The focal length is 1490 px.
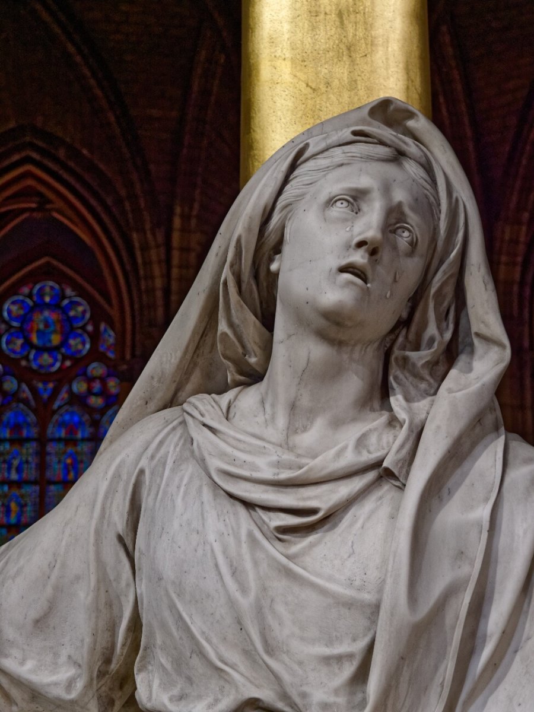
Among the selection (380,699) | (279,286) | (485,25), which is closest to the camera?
(380,699)

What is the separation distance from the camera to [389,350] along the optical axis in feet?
9.62

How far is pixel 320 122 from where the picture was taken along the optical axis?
3.16 metres

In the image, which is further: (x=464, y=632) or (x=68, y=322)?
(x=68, y=322)

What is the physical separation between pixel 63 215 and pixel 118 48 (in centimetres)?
153

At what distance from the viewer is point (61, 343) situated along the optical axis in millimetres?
11867

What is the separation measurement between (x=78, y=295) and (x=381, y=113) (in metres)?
9.08

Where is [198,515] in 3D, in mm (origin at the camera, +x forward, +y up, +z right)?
(2711, -291, -125)

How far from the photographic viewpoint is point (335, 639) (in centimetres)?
253

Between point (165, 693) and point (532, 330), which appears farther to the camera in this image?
point (532, 330)

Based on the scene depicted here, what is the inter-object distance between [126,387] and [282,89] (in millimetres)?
7203

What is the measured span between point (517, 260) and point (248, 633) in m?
8.19

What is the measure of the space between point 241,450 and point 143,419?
0.32 metres

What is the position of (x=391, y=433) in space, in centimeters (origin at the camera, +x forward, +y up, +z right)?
(276, -14, 23)

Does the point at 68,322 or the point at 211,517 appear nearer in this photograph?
the point at 211,517

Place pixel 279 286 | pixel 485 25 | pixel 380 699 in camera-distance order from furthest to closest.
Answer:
pixel 485 25 → pixel 279 286 → pixel 380 699

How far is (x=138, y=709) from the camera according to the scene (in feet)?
9.21

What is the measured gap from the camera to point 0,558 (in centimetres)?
293

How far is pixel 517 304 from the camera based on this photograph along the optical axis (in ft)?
34.3

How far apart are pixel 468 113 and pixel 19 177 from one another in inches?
131

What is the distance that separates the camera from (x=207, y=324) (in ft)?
9.95

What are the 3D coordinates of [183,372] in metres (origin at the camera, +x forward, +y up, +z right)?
(3.04, -0.03, -0.17)

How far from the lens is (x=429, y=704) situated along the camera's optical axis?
2482mm
